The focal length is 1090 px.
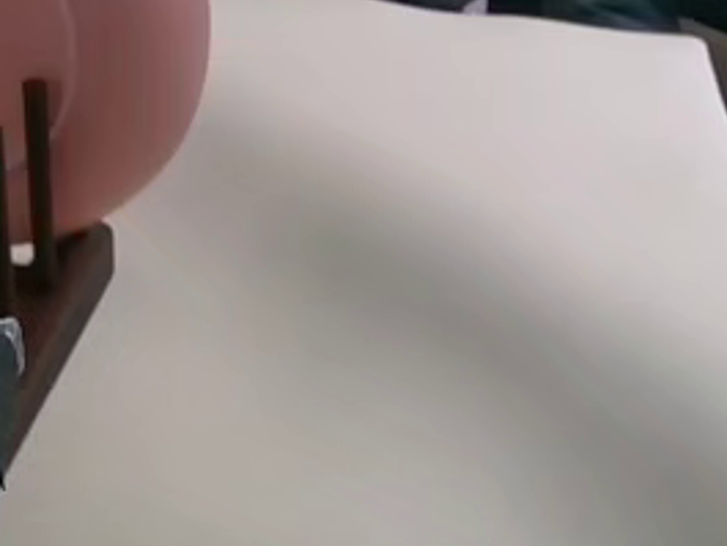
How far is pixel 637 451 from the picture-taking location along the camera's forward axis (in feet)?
1.155

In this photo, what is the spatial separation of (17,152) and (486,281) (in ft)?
0.607

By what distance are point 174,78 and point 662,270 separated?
0.732 feet

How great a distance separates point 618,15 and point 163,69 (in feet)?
2.214

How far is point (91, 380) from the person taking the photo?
0.345 m

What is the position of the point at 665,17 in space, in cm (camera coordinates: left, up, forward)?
(-25.6, 21.8, 94.4)

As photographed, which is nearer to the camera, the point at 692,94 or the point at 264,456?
the point at 264,456

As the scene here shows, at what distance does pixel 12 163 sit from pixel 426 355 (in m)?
0.155

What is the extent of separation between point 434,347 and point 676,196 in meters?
0.193

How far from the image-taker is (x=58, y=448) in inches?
12.50

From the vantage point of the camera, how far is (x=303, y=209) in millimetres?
463

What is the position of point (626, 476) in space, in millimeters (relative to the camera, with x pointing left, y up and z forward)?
(-80, -63, 341)

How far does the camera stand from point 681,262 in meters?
0.466

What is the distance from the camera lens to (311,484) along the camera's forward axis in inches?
12.60

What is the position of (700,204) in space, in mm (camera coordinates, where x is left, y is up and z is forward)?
(-158, 32, 521)

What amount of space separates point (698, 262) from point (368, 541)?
23.0 centimetres

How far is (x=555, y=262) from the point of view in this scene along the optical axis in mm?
451

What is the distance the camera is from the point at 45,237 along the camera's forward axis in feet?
1.165

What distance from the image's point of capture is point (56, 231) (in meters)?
0.374
